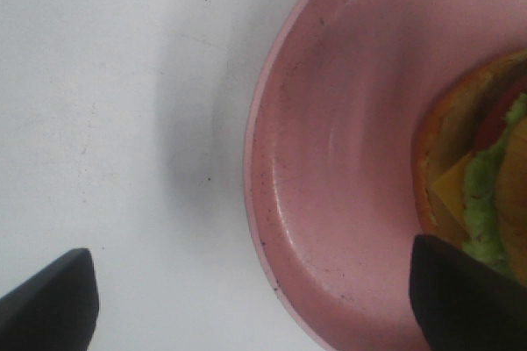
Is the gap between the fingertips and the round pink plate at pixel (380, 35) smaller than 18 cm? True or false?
true
